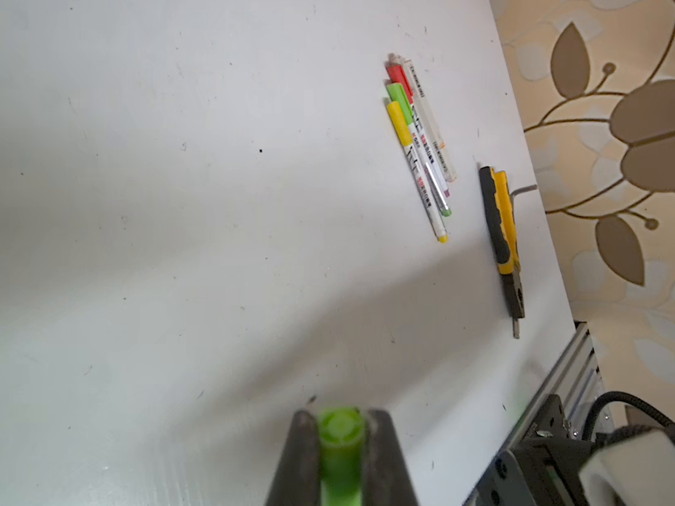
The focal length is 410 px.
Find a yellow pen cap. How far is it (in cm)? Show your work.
Location: (394, 105)
Edge pixels: (391, 102), (408, 146)
Size in the image = sqrt((408 - 391)**2 + (146 - 102)**2) = 47 px
True size ~ 4.3 cm
Distance = focal length * true size / size in the image = 410 * 4.3 / 47 = 37.5 cm
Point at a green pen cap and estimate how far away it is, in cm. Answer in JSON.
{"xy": [341, 423], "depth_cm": 9.4}
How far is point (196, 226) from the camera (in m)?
0.241
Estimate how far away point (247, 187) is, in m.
0.271
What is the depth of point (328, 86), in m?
0.350
